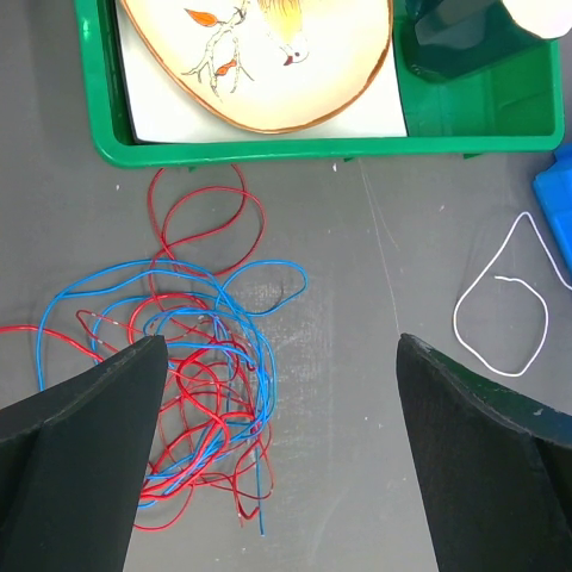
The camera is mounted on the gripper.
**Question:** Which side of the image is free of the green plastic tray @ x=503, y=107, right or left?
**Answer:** Left

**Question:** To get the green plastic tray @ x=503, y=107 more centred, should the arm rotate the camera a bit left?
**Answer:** No

